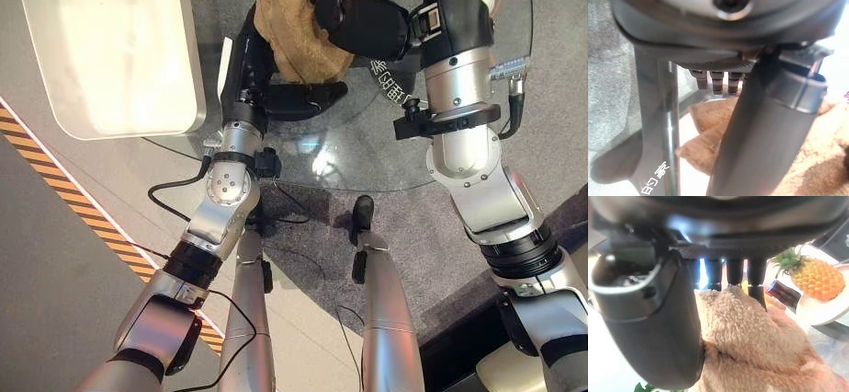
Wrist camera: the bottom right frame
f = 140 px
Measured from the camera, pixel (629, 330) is 5.6 cm away.
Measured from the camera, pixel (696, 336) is 7.1 cm away.
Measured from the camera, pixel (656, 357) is 6.3 cm away.
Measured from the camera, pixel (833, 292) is 32.2 cm away.
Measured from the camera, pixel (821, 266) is 32.4 cm away.
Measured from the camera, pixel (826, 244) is 70.1 cm away.
